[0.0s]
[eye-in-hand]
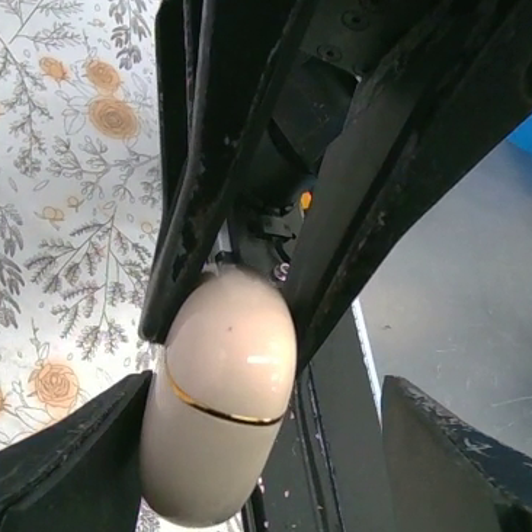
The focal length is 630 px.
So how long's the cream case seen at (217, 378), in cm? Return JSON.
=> {"result_cm": 4.6}
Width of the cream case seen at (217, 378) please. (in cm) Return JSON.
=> {"result_cm": 2.3}
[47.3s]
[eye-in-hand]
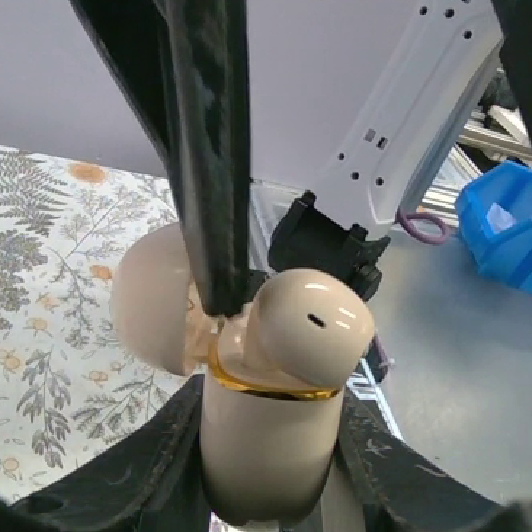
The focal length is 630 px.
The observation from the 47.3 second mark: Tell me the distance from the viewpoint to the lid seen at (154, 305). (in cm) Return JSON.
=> {"result_cm": 9.1}
